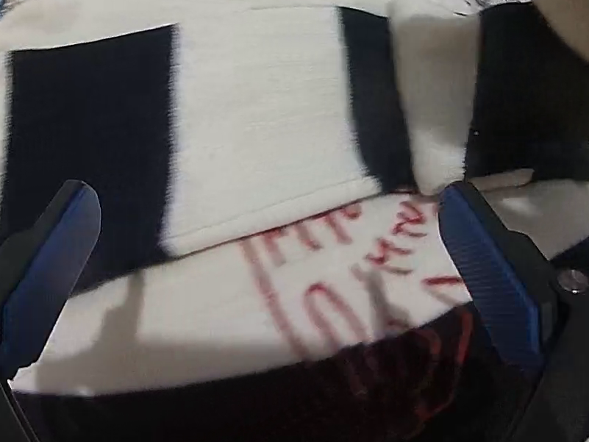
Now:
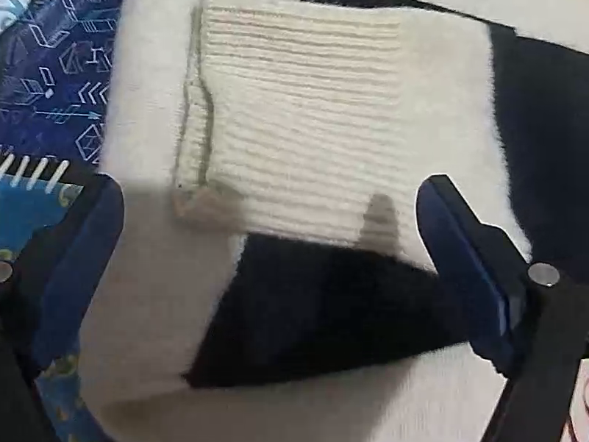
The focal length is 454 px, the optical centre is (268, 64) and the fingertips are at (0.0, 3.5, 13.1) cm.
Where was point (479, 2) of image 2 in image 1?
[138, 21]
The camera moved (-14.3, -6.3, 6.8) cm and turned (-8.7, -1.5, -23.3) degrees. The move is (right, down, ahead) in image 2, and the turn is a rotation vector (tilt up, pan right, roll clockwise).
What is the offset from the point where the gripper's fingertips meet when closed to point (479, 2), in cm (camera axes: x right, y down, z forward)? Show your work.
In image 1: (138, 21)
Lens distortion: too large to triangulate
Depth by eye ≈ 19.2 cm
Right of the camera ≈ 9.8 cm
Down from the camera ≈ -2.9 cm
From the fingertips = (right, down, depth) - fingertips = (9.8, -2.9, 19.2) - (0.0, 3.5, 13.1) = (9.8, -6.4, 6.1) cm
Between the fingers? no
